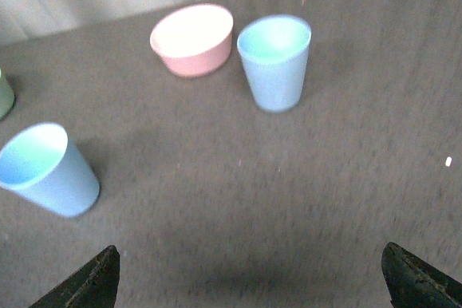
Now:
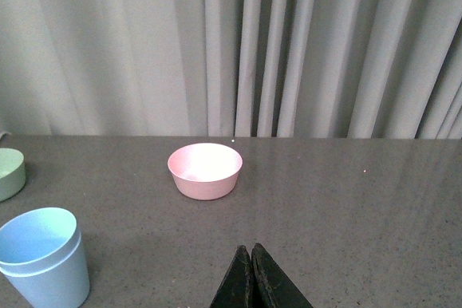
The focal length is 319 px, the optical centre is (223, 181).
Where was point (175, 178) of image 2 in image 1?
[164, 58]
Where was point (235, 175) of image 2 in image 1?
[228, 39]
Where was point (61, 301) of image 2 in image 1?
[73, 202]
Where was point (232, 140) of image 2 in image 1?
out of view
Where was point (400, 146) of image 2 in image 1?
out of view
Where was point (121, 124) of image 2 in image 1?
[95, 7]
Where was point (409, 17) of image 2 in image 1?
out of view
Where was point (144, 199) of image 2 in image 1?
[137, 87]
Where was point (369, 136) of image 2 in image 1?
out of view
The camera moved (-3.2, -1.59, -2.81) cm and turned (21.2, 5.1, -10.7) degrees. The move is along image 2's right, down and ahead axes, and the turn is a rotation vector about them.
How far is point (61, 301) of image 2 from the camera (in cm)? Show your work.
Same point in image 1: (73, 202)
Lens distortion: small
Without the rotation = (73, 202) rotated by (-21.2, -5.1, 10.7) degrees = (9, 296)
Parallax in x = 9 - 61 = -52 px
Pixels from centre = 9 - 223 = -214 px
Depth = (focal length * move right - pixels from centre * move ahead) / parallax = (319 * (-3.2) - (-214) * (-2.81)) / (-52) = (-1020.8 - 601.34) / (-52) = -1622.14 / (-52) = 31.2 cm
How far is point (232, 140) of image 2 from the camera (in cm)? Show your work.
Same point in image 1: out of view, so can't triangulate
Depth: about 67.4 cm
